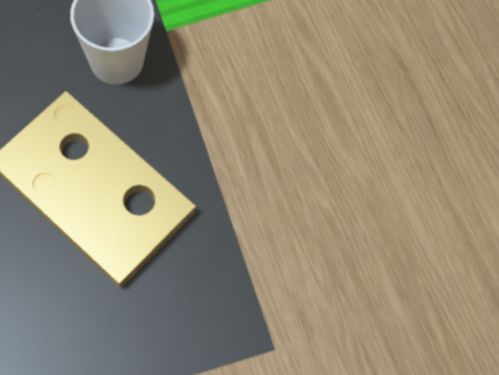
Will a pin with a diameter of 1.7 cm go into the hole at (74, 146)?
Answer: Yes.
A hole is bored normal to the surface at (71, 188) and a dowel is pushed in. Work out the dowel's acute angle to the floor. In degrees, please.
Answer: Approximately 90 degrees.
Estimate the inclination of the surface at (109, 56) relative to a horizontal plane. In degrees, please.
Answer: Approximately 83 degrees.
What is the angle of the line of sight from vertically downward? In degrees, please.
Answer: Approximately 21 degrees.
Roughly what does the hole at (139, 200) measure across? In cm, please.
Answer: Approximately 3.6 cm.
